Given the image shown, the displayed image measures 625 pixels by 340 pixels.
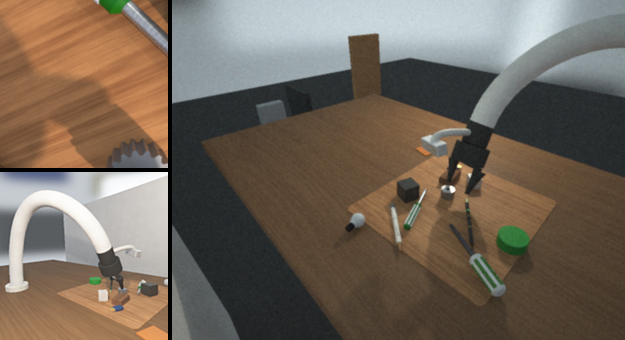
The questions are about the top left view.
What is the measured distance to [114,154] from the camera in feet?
0.389

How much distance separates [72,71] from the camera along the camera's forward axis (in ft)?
0.432

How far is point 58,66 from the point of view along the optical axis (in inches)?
5.22

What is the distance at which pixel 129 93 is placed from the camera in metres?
0.128

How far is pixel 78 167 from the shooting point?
5.25 inches

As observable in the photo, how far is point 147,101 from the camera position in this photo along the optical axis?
0.127 metres

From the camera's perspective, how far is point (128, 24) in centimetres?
12.7

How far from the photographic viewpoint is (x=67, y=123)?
13.3 cm

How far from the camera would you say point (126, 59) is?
12.8 centimetres
